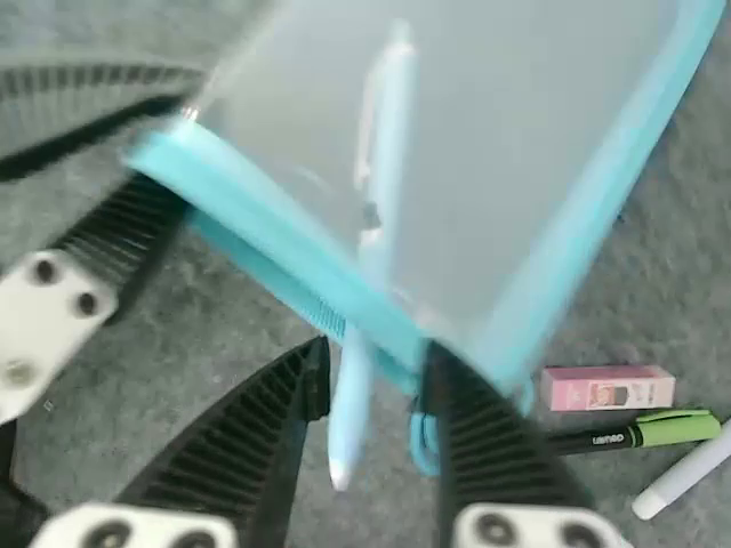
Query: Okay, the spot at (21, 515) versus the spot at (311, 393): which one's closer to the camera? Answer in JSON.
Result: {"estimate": "spot at (311, 393)"}
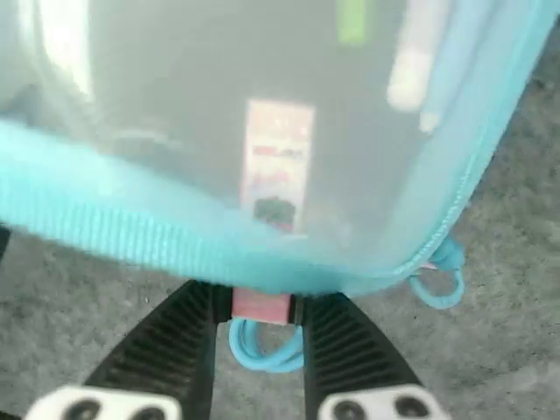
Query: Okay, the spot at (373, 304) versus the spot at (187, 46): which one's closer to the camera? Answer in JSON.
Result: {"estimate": "spot at (187, 46)"}
